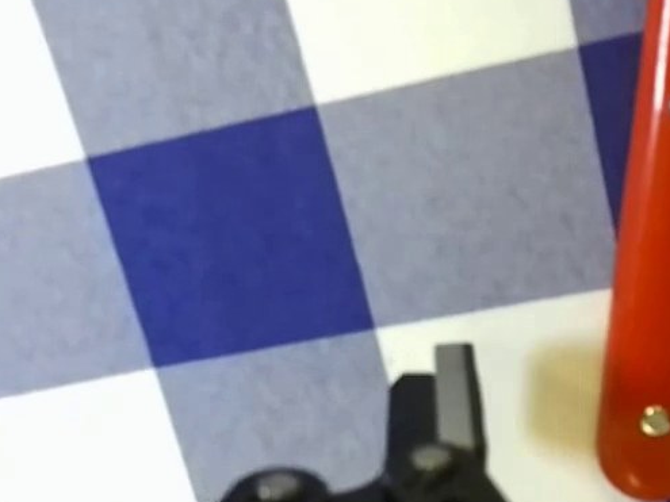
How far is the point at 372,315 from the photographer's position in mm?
180

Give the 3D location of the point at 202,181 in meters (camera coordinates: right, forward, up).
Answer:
(-0.023, 0.180, 0.012)

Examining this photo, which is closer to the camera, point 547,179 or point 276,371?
point 547,179

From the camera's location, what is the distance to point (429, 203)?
172 mm

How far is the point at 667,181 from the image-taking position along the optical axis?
5.95 inches

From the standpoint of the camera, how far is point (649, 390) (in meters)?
0.160

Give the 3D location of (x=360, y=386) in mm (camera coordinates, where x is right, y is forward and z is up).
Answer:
(5, 185, -25)

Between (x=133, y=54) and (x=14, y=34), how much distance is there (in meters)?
0.022

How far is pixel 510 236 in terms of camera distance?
0.171 meters

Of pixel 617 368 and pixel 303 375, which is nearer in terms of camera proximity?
pixel 617 368

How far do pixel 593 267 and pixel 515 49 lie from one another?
3.9 centimetres

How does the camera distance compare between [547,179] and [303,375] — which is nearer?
[547,179]

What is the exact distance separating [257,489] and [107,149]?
0.286 feet

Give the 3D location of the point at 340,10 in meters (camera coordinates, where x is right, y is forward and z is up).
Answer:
(0.001, 0.167, 0.040)

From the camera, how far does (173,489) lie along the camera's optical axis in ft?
0.656

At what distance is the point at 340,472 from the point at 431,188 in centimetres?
5.9

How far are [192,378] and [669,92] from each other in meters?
0.102

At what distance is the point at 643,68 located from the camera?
0.496 feet

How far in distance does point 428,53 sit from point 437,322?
4.7cm

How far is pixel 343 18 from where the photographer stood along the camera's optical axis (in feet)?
0.547

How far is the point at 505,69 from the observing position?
163 mm
